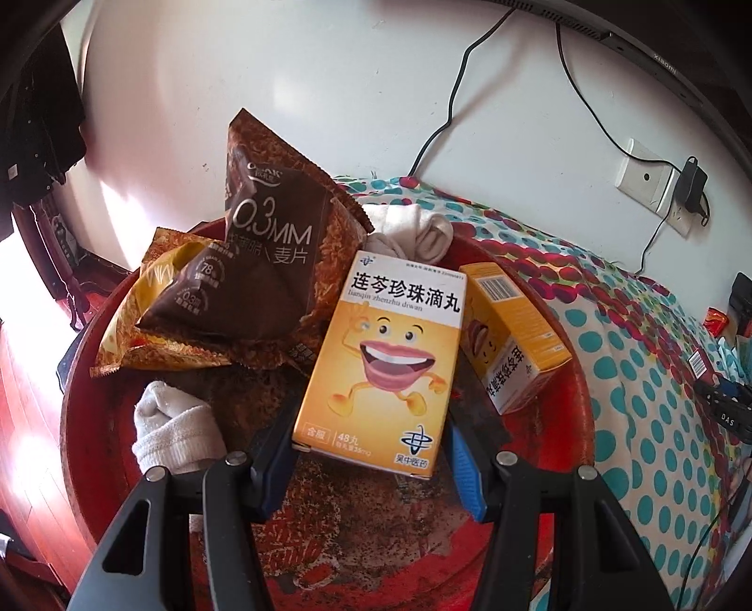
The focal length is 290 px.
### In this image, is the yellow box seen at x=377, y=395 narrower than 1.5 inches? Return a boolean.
false

